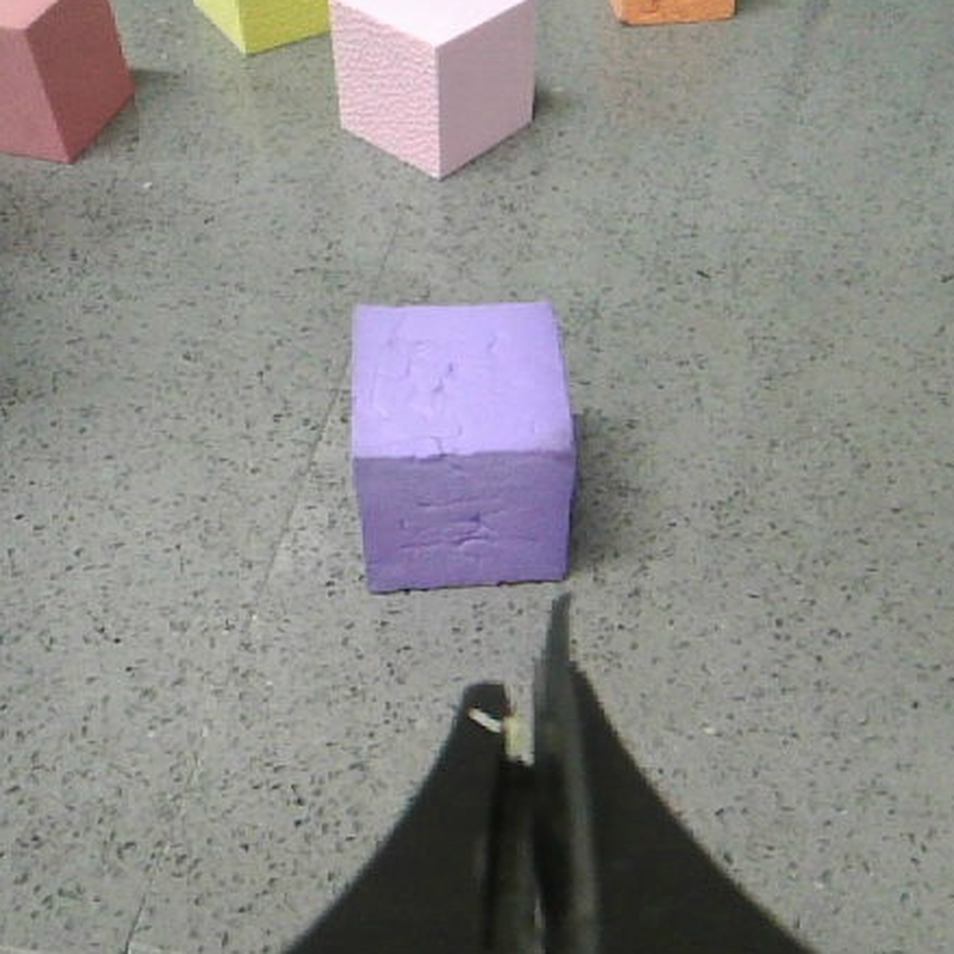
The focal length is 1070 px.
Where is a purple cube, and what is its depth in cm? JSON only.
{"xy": [461, 400], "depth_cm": 28.5}
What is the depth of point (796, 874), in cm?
26.1
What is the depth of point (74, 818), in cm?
26.9
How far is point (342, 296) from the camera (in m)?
0.404
